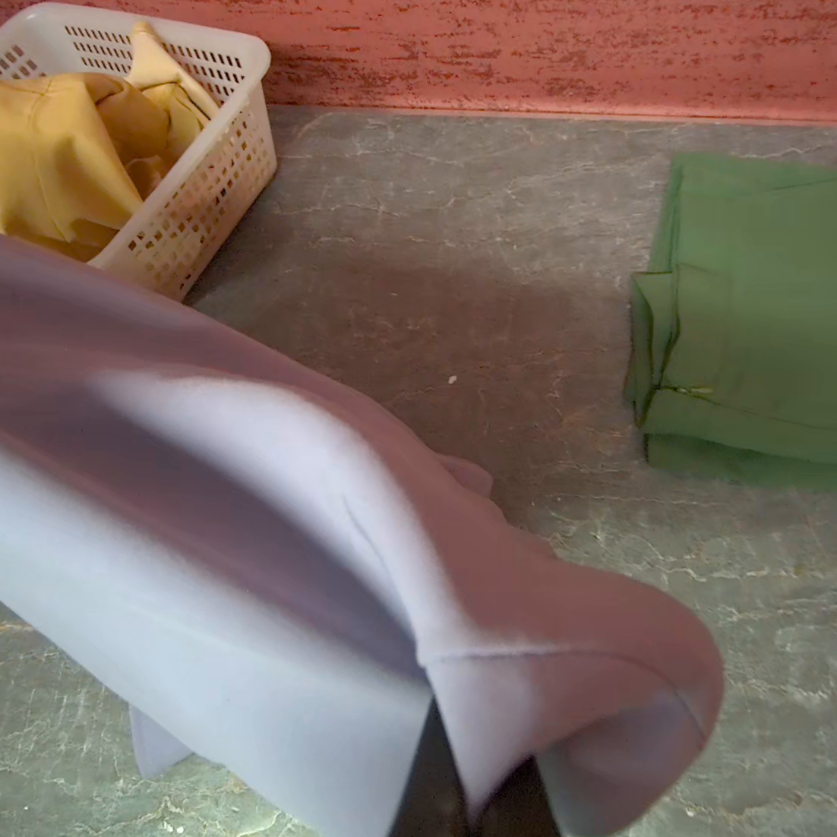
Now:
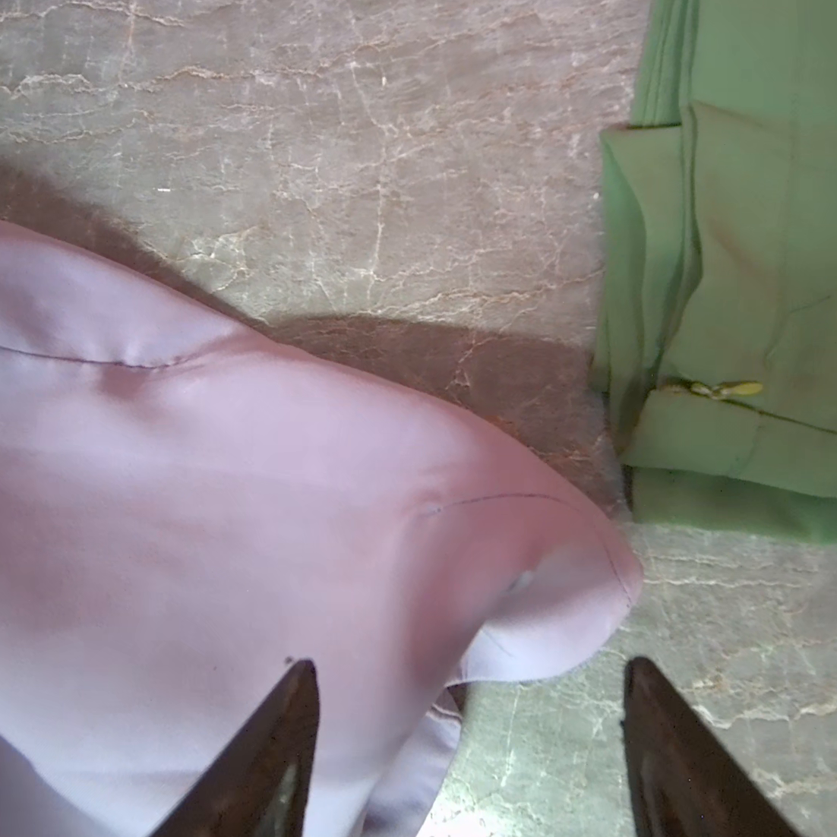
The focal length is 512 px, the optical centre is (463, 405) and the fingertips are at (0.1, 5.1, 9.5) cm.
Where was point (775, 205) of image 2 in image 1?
[720, 309]
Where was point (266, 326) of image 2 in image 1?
[447, 361]
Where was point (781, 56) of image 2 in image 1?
[722, 243]
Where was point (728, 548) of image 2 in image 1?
[702, 485]
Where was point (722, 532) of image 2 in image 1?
[698, 476]
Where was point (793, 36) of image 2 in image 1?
[728, 235]
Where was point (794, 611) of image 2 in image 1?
[741, 520]
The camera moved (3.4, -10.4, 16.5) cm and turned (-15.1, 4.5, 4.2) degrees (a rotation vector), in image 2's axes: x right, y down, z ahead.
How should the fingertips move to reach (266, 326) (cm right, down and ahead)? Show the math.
Match in image 1: (447, 361)
Lens distortion: small
With the camera's turn undone = (447, 361) rotated by (15.1, -4.5, -4.2) degrees = (396, 221)
Disparity in x = 396 - 266 = 130 px
Pixels from centre = 396 - 463 = -67 px
Depth = (focal length * move right - pixels from centre * move ahead) / disparity = (512 * 3.4 - (-67) * 16.5) / 130 = (1740.8 - (-1105.5)) / 130 = 2846.3 / 130 = 21.9 cm
Right of the camera ~ -8.4 cm
Down from the camera ~ -3.2 cm
Offset = (right, down, depth) - fingertips = (-8.4, -3.2, 21.9) - (0.1, 5.1, 9.5) = (-8.5, -8.3, 12.4) cm
Between the fingers? no
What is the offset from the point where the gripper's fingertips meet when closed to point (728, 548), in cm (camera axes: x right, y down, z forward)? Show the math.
Match in image 1: (702, 485)
Lens distortion: small
With the camera's turn undone = (702, 485) rotated by (15.1, -4.5, -4.2) degrees = (654, 333)
Disparity in y = 333 - 548 = -215 px
Pixels from centre = 333 - 405 = -72 px
Depth = (focal length * move down - pixels from centre * move ahead) / disparity = (512 * (-10.4) - (-72) * 16.5) / (-215) = (-5324.8 - (-1188)) / (-215) = -4136.8 / (-215) = 19.2 cm
Right of the camera ~ 9.9 cm
Down from the camera ~ 5.0 cm
Offset = (right, down, depth) - fingertips = (9.9, 5.0, 19.2) - (0.1, 5.1, 9.5) = (9.8, -0.1, 9.7) cm
Between the fingers? no
